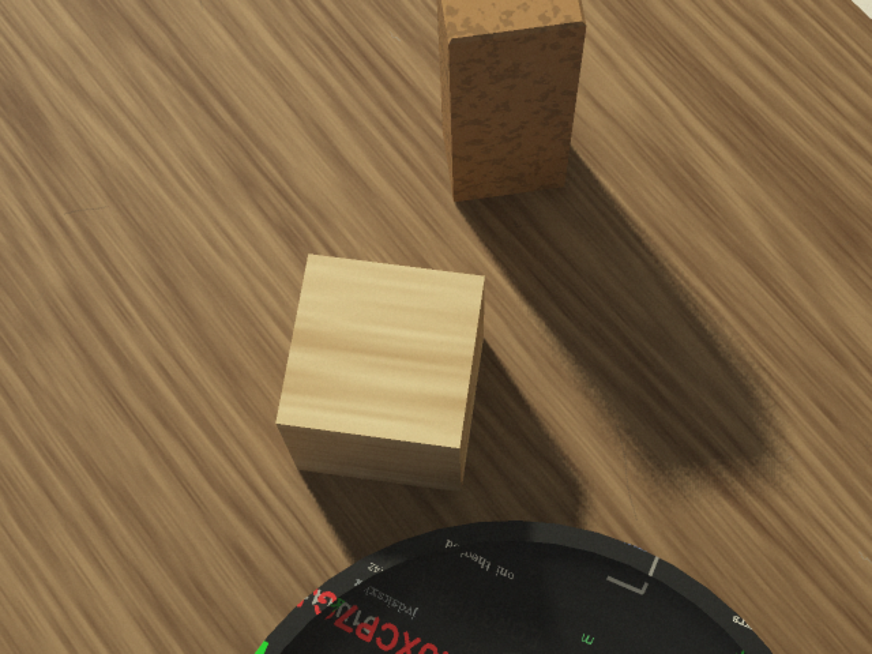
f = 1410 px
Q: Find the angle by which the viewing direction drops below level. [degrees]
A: 70
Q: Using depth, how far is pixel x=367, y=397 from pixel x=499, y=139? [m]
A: 0.074
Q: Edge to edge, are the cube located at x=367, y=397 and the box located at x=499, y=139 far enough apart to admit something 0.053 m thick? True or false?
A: false
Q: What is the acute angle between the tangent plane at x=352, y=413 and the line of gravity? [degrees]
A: 90
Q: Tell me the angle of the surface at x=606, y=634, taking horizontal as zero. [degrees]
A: 26
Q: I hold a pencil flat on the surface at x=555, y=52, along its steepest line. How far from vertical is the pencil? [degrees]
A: 0
